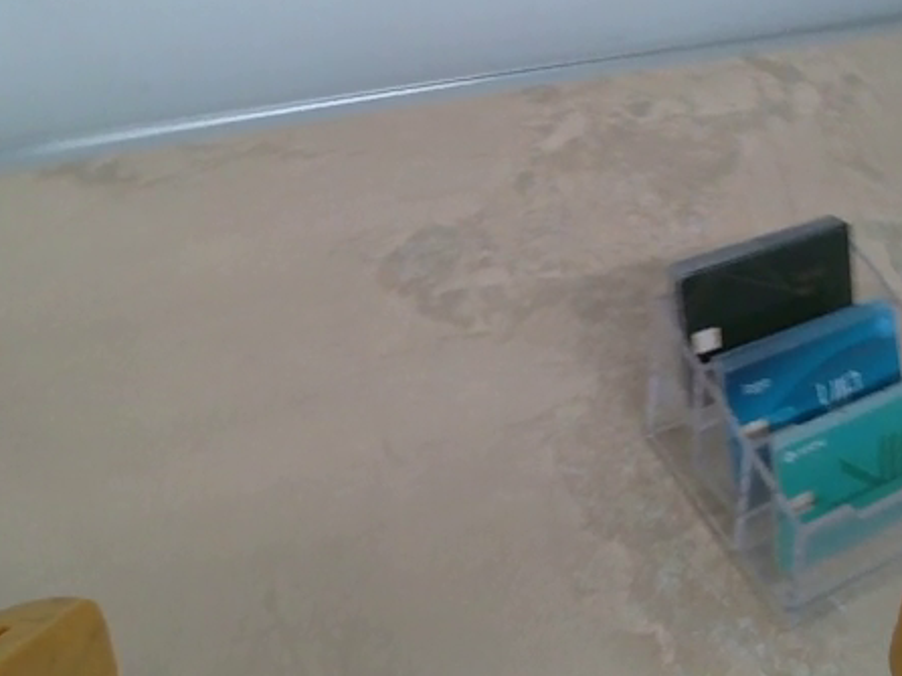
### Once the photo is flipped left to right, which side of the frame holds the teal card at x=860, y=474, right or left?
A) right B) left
B

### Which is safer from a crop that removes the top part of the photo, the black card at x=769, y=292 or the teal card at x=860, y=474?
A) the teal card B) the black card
A

